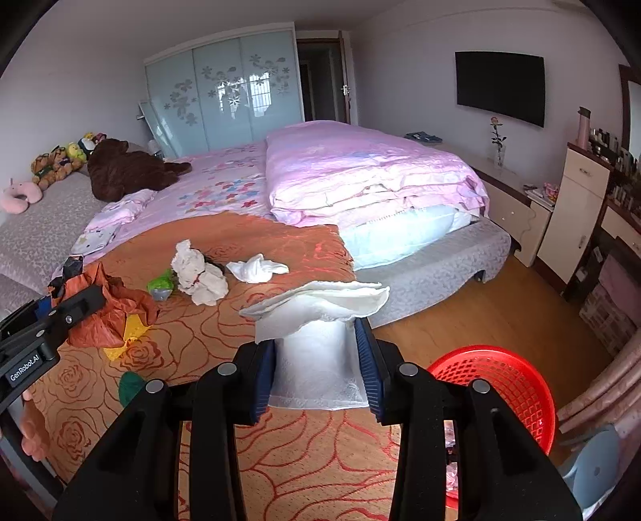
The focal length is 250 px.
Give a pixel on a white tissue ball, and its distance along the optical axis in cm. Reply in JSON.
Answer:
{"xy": [198, 273], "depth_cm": 26.7}

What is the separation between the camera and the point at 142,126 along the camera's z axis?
7.242ft

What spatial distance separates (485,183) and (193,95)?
3.658m

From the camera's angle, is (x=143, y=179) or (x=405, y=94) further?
(x=405, y=94)

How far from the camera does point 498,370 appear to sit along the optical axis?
0.795 feet

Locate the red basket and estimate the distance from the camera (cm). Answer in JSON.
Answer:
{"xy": [500, 384], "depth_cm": 24.0}

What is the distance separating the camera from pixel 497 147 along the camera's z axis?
4.248 ft

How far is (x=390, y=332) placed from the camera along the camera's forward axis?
926mm

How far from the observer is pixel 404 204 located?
0.781 meters

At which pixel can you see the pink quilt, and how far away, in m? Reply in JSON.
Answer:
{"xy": [360, 172], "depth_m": 0.732}

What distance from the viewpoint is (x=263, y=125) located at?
3139 mm

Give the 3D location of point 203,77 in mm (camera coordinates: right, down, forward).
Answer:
(-1621, -2632, 2448)

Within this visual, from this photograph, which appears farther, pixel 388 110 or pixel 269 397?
pixel 388 110

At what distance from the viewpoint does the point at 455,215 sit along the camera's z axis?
86.0cm

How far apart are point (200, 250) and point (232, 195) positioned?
646 mm

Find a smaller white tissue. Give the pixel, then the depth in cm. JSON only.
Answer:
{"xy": [256, 269], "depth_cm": 30.3}

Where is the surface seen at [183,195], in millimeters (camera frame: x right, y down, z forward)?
(-678, -343, 1079)

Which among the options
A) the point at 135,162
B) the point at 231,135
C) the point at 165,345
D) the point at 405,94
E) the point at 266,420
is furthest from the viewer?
the point at 231,135

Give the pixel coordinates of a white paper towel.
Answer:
(316, 320)

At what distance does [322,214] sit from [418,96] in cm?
246.4

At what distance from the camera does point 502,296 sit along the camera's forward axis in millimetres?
959

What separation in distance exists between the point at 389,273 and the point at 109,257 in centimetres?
82.7
